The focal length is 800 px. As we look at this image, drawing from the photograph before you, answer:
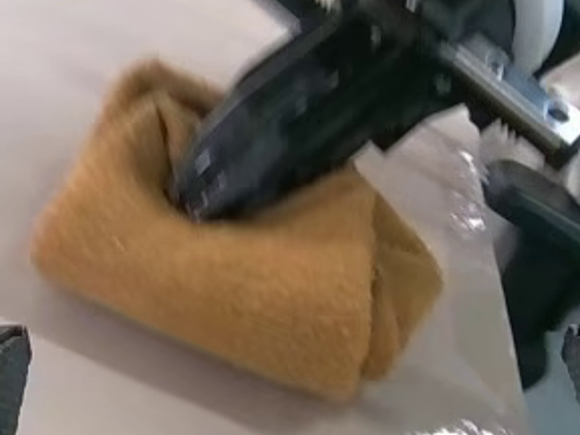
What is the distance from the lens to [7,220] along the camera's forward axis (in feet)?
0.60

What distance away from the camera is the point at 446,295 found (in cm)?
24.8

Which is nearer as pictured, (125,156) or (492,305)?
(125,156)

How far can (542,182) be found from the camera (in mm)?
880

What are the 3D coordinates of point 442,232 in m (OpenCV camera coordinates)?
(0.053, 0.006, 0.282)

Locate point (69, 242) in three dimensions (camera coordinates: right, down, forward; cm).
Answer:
(-4.7, 0.5, 16.6)

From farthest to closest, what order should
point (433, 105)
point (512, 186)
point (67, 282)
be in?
1. point (512, 186)
2. point (433, 105)
3. point (67, 282)

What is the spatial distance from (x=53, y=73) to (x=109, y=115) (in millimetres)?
59

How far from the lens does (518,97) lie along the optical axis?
19.7 centimetres

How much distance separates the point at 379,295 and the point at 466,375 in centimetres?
4.4

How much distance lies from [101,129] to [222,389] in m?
0.07

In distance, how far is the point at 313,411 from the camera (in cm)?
18.1

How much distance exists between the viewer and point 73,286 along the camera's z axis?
16.9 centimetres

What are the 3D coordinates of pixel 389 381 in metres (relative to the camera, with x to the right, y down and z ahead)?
(0.026, 0.042, 0.202)

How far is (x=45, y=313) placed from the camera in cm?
16.6

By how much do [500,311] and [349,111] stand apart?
0.09m

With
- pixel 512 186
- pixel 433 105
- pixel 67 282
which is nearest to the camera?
pixel 67 282

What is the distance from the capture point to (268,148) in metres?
0.20

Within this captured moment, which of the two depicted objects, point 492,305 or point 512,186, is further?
point 512,186

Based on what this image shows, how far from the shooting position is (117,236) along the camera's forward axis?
170 mm

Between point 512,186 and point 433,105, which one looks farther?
point 512,186

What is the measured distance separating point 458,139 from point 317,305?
204 millimetres

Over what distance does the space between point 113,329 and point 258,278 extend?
34 mm
